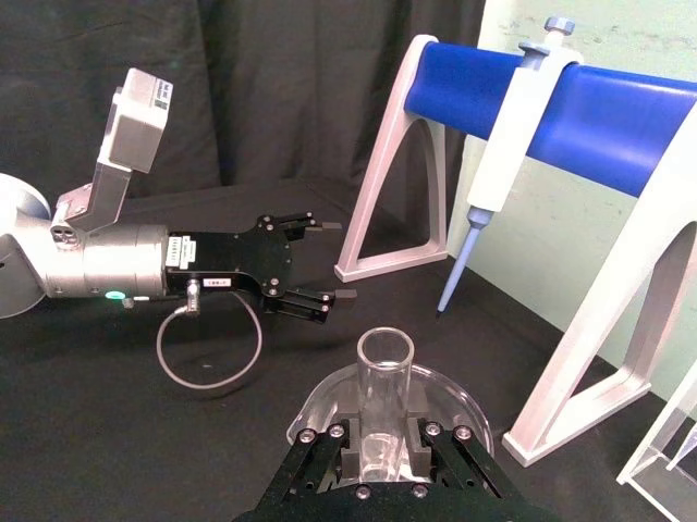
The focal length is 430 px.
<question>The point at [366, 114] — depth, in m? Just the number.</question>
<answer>0.791</answer>
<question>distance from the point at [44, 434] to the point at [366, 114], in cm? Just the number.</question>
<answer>67.2</answer>
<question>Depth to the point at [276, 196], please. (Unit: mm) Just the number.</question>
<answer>736</answer>
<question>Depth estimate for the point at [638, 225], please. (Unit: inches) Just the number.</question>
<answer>10.0</answer>
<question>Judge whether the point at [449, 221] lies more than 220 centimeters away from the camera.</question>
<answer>no</answer>
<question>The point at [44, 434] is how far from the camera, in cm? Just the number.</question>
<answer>32.2</answer>
